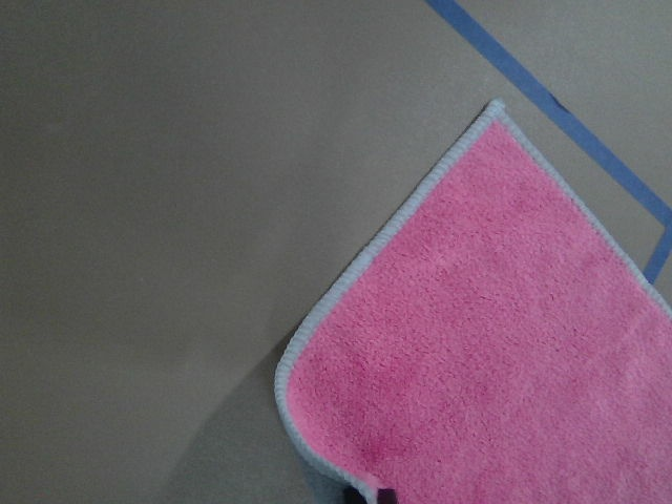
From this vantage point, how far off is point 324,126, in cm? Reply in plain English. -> The depth of point 324,126 is 20.1 cm.
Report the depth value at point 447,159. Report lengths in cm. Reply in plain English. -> Relative to the camera, point 447,159 sits at a depth of 21.7 cm.
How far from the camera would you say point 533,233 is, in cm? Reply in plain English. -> From where the picture was taken, point 533,233 is about 23.2 cm away.
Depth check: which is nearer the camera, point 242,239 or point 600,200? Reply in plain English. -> When point 242,239 and point 600,200 are compared by distance to the camera, the closer is point 242,239.
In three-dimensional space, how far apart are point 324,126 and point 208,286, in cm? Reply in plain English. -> As the crow flies, point 324,126 to point 208,286 is 8.0 cm.
